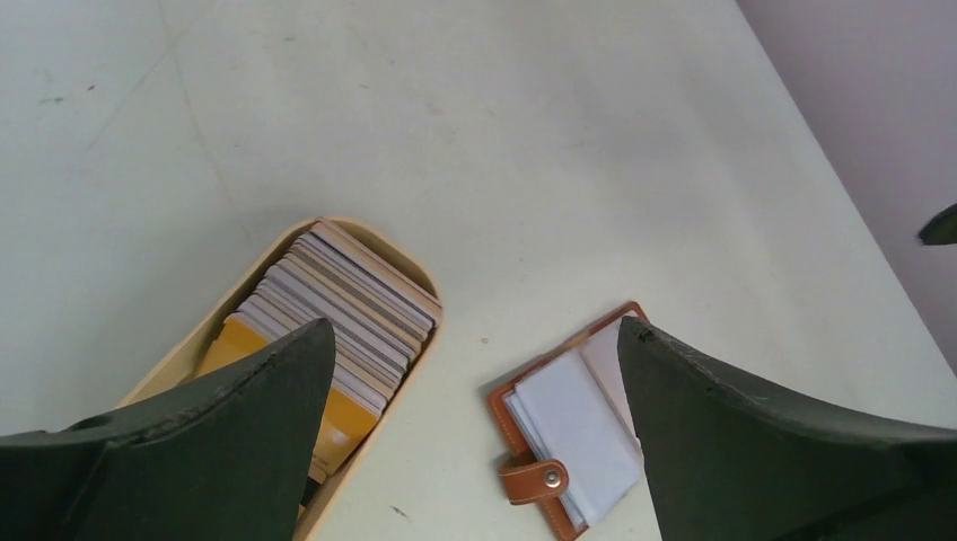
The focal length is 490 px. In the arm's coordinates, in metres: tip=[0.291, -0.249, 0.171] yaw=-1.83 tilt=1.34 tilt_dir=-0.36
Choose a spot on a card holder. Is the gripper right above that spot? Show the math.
Card holder: at (533, 478)
Where the gripper would land: (392, 396)
Offset right in the picture ≈ 0.094 m
Offset up in the picture ≈ -0.037 m
Picture right, in the arm's axes = (cos(yaw), sin(yaw)) = (cos(-1.83), sin(-1.83)) = (-0.256, -0.967)
Picture up, in the arm's axes = (-sin(yaw), cos(yaw)) = (0.967, -0.256)
Move = offset right × picture right + offset up × picture up = 0.094 × (-0.256, -0.967) + (-0.037) × (0.967, -0.256) = (-0.060, -0.081) m
New position = tip + move = (0.291, -0.249) + (-0.060, -0.081) = (0.231, -0.330) m
Distance to move = √((-0.060)² + (-0.081)²) = 0.101 m
Lined up (within 0.02 m)? 0.101 ≥ 0.02, so no
